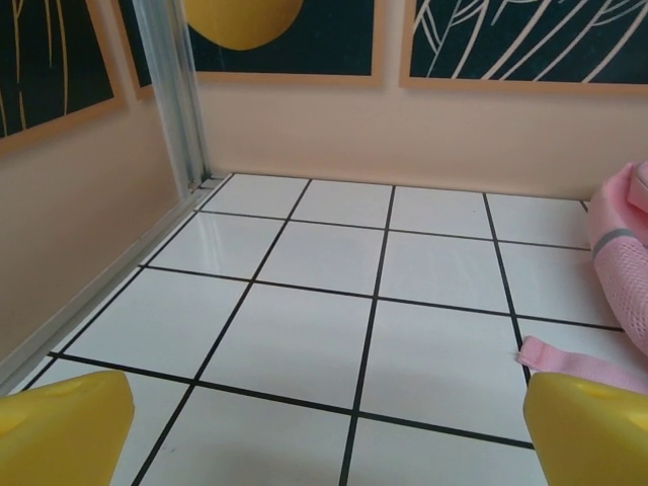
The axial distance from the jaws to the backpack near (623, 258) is 16.6 cm.
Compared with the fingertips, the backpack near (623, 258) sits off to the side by 19.9 cm right.
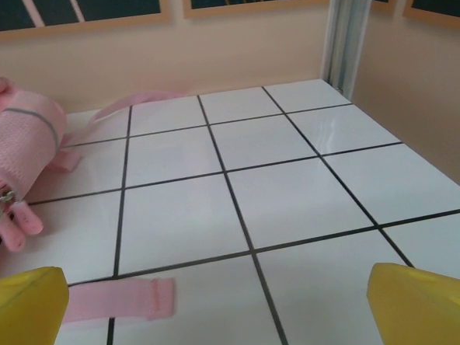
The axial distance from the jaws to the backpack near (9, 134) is 15.2 cm.
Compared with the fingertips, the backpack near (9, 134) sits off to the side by 15.7 cm left.
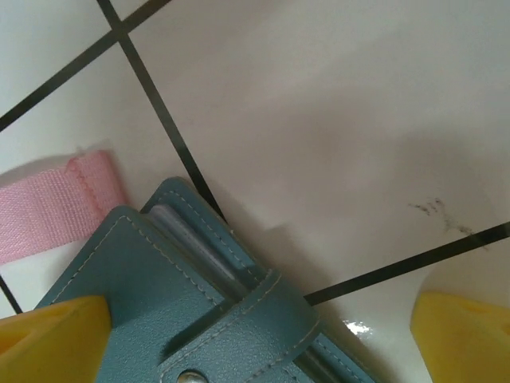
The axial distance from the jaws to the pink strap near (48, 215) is 3.2 cm.
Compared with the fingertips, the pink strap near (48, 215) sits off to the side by 7.9 cm left.
